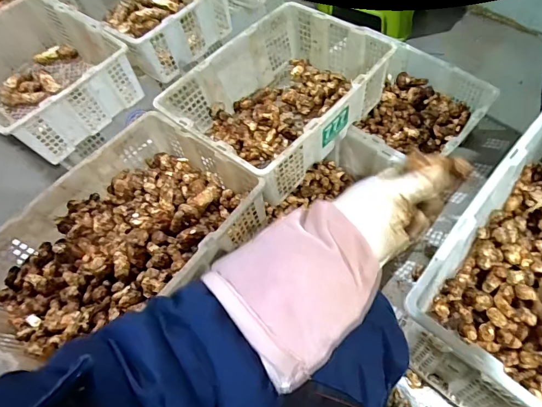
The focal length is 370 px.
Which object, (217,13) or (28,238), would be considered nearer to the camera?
(28,238)

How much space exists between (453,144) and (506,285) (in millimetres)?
419

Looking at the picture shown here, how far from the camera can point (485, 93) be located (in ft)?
3.15

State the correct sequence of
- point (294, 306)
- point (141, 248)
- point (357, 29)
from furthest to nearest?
point (357, 29), point (141, 248), point (294, 306)

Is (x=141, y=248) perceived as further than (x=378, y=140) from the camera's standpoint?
No

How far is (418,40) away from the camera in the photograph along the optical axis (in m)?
1.33

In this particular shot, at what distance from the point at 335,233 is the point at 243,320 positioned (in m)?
0.10

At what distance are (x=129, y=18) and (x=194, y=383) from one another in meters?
1.28

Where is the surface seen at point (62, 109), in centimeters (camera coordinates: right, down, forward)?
(-49.1, -22.6, 95.2)

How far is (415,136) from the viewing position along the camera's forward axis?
3.192 ft

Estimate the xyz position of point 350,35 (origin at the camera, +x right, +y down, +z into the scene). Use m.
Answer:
(0.203, -0.425, 0.919)

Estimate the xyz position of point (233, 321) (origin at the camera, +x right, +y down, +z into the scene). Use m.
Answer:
(-0.027, 0.090, 0.293)

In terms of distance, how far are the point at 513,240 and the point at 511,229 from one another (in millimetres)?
19

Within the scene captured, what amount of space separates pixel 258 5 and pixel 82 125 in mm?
724

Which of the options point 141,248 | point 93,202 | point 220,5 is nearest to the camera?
point 141,248

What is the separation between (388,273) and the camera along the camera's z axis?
0.89 meters

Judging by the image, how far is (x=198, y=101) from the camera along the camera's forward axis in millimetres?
949

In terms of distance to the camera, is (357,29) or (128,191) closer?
(128,191)

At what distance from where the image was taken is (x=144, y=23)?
1.25 m

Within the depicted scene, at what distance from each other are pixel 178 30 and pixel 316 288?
39.07 inches

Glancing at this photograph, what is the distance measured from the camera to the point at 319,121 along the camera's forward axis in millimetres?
749

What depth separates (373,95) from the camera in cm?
94.6

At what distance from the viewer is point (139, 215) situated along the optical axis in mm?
790
